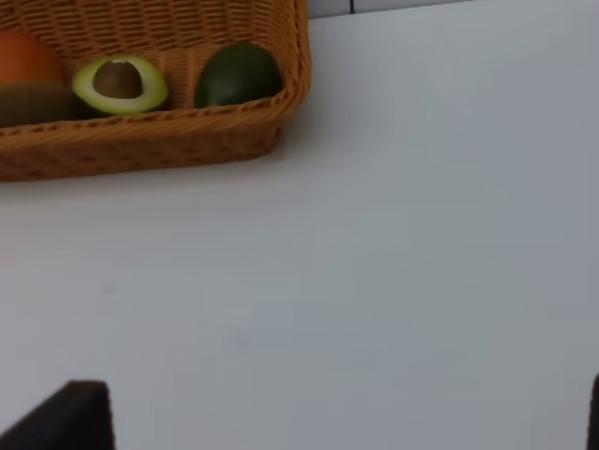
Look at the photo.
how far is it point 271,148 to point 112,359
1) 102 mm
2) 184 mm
2)
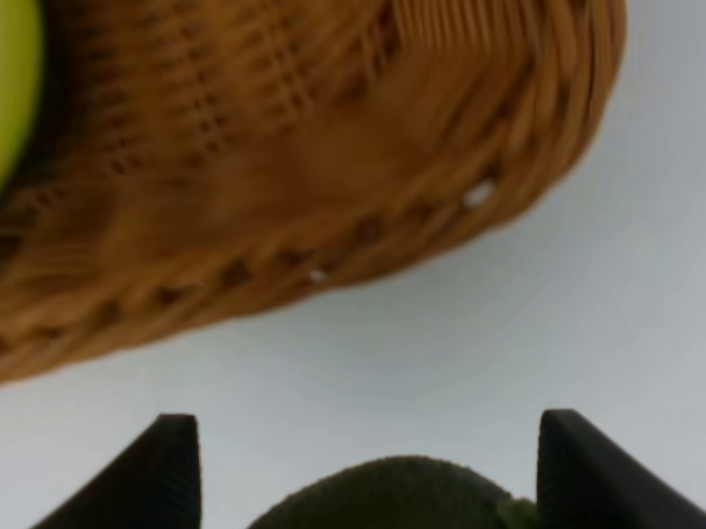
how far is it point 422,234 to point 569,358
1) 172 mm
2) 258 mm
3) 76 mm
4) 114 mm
3)
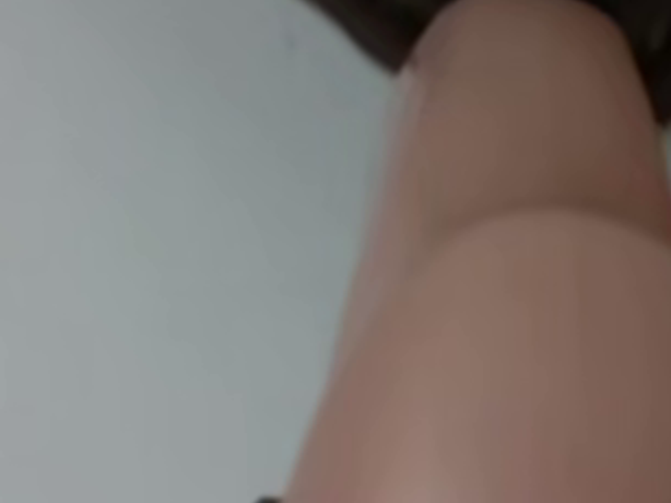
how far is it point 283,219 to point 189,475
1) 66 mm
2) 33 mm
1)
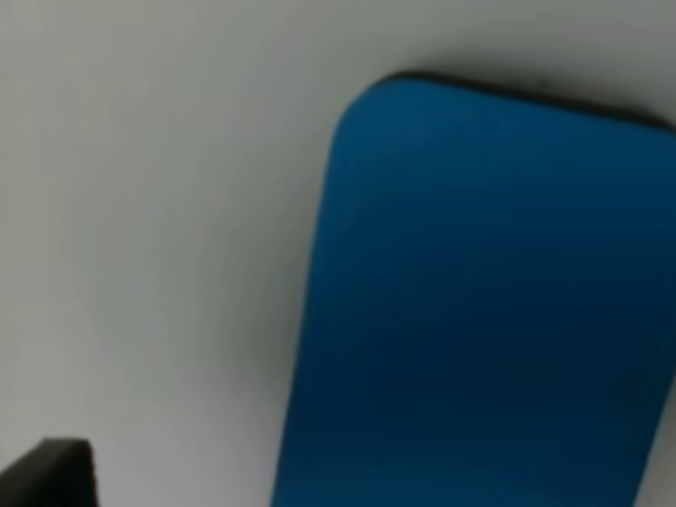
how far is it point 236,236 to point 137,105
26 mm
